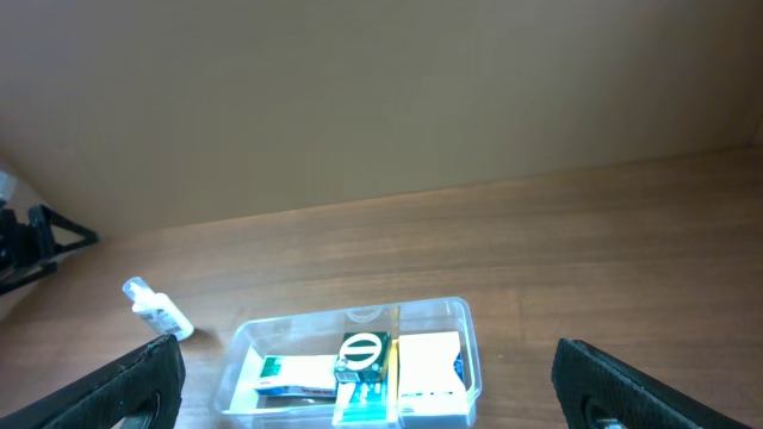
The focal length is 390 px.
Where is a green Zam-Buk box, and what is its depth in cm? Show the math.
Pixel: (364, 352)
Edges: (339, 357), (388, 357)
Size in the image = 388 - 339 = 49 px
Physical size ≈ 6.4 cm
Distance from the camera = focal length · physical size / size in the image = 390 · 6.4 / 49 = 50.9 cm
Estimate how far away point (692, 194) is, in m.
0.647
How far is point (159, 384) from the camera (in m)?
0.082
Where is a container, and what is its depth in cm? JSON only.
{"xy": [303, 334], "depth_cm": 53.9}
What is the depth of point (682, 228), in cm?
59.8
